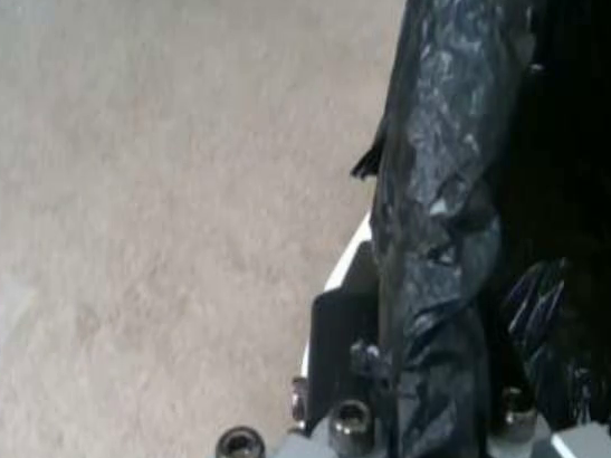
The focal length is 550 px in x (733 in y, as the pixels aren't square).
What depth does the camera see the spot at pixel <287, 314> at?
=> I'd estimate 44.4 centimetres.
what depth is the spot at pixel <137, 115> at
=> The camera is 56.3 centimetres from the spot at pixel <137, 115>.
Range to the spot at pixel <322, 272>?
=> Its depth is about 45.9 centimetres.
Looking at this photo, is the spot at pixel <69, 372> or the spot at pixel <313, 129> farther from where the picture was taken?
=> The more distant is the spot at pixel <313, 129>.
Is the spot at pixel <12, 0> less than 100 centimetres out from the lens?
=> yes
